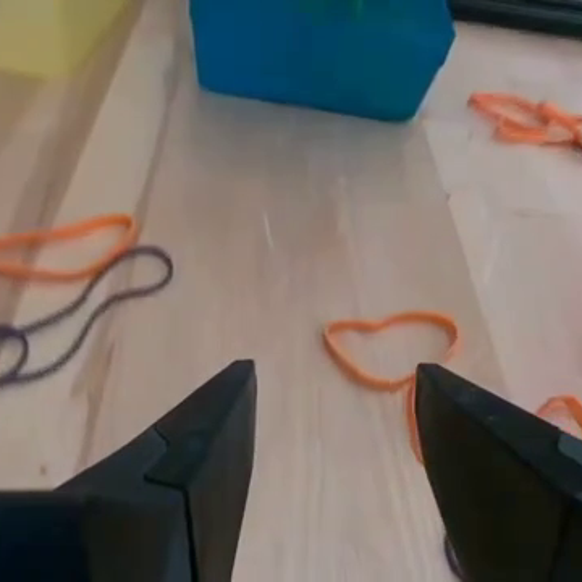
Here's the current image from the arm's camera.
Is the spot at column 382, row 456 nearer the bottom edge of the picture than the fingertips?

Yes.

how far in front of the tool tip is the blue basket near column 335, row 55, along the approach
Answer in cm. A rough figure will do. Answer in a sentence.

The along-axis distance from the fingertips to the blue basket near column 335, row 55 works out to 30 cm.

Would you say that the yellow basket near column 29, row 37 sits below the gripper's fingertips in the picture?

No.

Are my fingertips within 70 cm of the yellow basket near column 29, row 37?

yes

